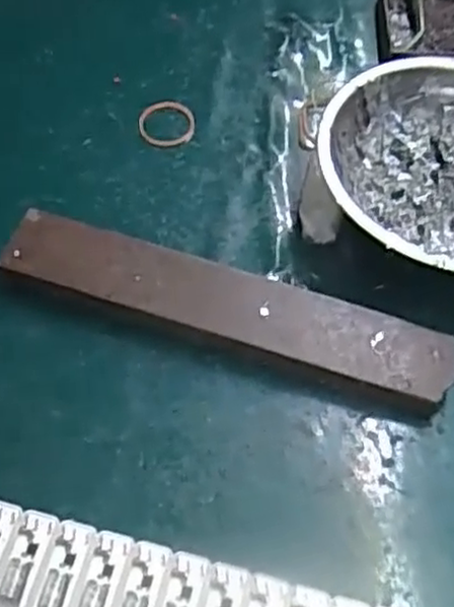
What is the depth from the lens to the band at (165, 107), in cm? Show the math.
Opposite edges: (137, 124), (195, 124)
True size across the view ≈ 3.1 cm
Size in pixels = 195 - 137 = 58 px
Focal length ≈ 740 px
Depth = focal length · true size / size in pixels = 740 · 3.1 / 58 = 39.6 cm
